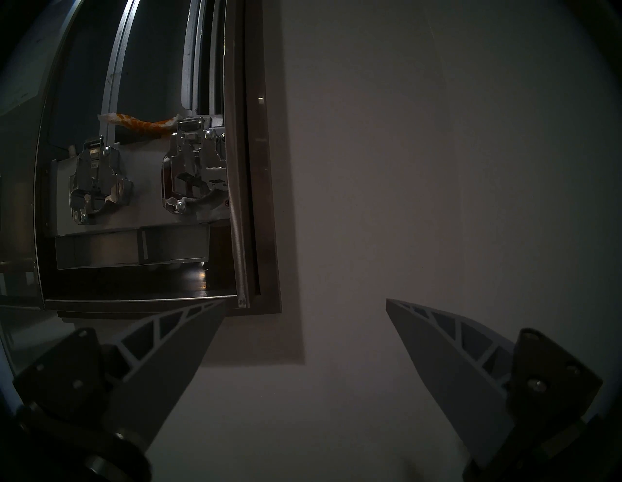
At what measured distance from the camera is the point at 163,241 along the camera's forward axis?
0.248 m

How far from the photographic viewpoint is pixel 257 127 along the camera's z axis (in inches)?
10.53

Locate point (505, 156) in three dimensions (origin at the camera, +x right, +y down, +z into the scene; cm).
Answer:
(27.3, -11.4, 28.2)

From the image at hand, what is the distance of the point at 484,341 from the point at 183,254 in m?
0.263

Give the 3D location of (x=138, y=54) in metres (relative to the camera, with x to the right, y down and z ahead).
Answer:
(-0.233, -0.255, 0.262)

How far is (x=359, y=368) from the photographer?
303mm

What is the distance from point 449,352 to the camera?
0.068 metres

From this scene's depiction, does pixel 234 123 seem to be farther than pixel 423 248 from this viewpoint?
No

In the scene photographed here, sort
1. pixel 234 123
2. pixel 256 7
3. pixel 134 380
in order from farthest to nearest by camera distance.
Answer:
pixel 256 7 → pixel 234 123 → pixel 134 380

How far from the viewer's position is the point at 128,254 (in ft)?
0.811

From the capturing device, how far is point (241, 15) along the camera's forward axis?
0.817ft

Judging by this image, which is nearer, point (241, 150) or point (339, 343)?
point (241, 150)

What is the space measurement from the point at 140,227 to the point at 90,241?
7.4 cm

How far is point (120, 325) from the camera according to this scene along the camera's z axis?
0.282 meters

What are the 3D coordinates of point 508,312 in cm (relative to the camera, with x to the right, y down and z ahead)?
(28.9, 10.6, 29.5)

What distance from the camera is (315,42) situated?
286mm

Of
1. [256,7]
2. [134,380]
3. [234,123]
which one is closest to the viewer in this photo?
[134,380]

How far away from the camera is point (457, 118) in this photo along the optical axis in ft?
0.957

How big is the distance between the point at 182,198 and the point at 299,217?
133mm

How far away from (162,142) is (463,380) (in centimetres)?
31.1

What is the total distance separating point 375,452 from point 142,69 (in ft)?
2.151

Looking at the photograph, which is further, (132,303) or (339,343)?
(339,343)

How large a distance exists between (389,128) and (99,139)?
34.9cm
